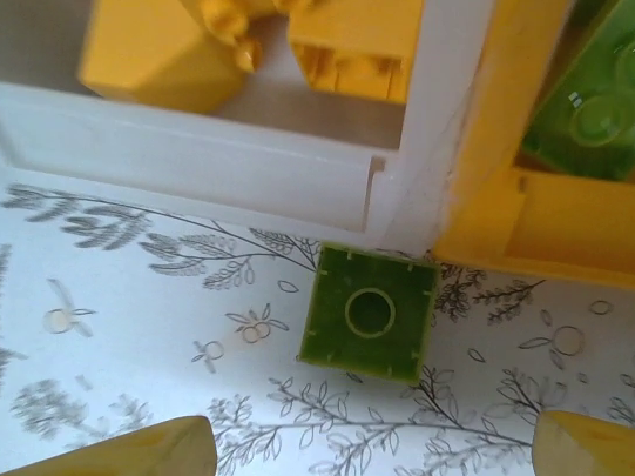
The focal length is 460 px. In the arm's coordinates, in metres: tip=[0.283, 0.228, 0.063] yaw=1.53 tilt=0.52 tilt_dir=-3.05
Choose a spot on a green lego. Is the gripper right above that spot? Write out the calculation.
Green lego: at (371, 302)
Going straight down, the gripper lands at: (383, 389)
Error right in the picture: about -0.002 m
Error up in the picture: about 0.026 m
Picture right, in the arm's axes = (cos(yaw), sin(yaw)) = (cos(1.53), sin(1.53)) = (0.041, 0.999)
Picture up, in the arm's axes = (-sin(yaw), cos(yaw)) = (-0.999, 0.041)
Move = error right * picture right + error up * picture up = -0.002 * (0.041, 0.999) + 0.026 * (-0.999, 0.041) = (-0.026, -0.001) m
Goal = tip + move = (0.283, 0.228) + (-0.026, -0.001) = (0.257, 0.227) m
Length of the move = sqrt((-0.026)^2 + (-0.001)^2) = 0.026 m
Lined up (within 0.02 m)? 0.026 >= 0.02, so no
